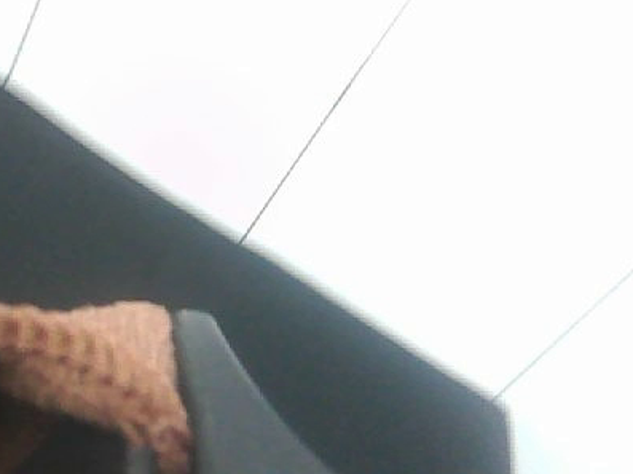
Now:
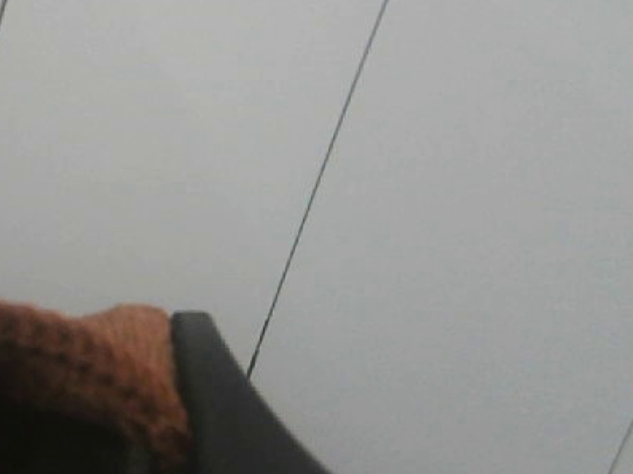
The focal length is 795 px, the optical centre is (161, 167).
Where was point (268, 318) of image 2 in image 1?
[366, 61]
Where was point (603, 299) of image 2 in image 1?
out of view
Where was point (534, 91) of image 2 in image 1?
out of view
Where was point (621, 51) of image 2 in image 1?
out of view
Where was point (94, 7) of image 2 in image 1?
out of view
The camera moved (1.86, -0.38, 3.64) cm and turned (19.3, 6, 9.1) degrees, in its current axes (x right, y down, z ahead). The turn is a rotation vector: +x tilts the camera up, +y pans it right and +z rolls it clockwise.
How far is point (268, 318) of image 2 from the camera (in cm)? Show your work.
Same point in image 1: (366, 61)
Lens distortion: small
Corrected for the turn = (366, 61) rotated by (-19.3, -6, -9.1) degrees = (282, 306)
Shift in x = 282 - 268 = 14 px
Pixels from centre = 282 - 161 = 121 px
Depth = (focal length × move right - pixels from centre × move ahead) / shift = (795 × 1.86 - 121 × 3.64) / 14 = (1478.7 - 440.44) / 14 = 1038.26 / 14 = 74.2 cm
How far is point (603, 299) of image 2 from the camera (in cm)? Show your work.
Same point in image 1: out of view, so can't triangulate
Depth by eye ≈ 72.4 cm
